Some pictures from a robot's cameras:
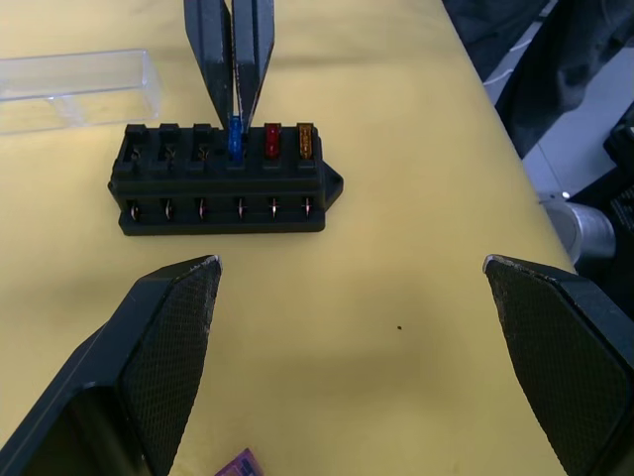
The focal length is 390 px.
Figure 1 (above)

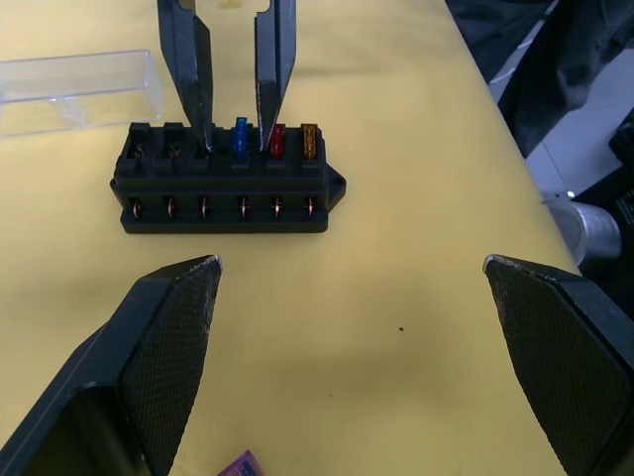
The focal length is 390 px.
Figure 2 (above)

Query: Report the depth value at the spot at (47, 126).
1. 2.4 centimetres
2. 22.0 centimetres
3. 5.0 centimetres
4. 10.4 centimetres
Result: 2. 22.0 centimetres
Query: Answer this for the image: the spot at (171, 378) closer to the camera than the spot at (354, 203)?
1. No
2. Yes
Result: 2. Yes
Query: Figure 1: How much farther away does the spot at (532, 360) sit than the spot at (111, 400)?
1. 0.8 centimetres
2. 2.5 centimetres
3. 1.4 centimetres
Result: 2. 2.5 centimetres
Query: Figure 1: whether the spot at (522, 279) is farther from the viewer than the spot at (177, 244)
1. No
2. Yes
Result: 1. No
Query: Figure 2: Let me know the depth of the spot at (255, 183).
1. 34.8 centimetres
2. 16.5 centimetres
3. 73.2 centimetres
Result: 2. 16.5 centimetres
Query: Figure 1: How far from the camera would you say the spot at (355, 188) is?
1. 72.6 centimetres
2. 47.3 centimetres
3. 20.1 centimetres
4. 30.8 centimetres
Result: 3. 20.1 centimetres
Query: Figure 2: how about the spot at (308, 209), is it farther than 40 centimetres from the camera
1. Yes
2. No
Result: 2. No
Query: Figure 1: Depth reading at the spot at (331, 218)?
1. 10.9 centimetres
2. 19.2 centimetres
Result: 2. 19.2 centimetres
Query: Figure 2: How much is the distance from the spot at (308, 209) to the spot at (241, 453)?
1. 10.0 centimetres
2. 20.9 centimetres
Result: 1. 10.0 centimetres
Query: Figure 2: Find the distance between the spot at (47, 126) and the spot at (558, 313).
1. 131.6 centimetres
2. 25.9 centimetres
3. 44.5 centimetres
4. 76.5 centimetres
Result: 2. 25.9 centimetres
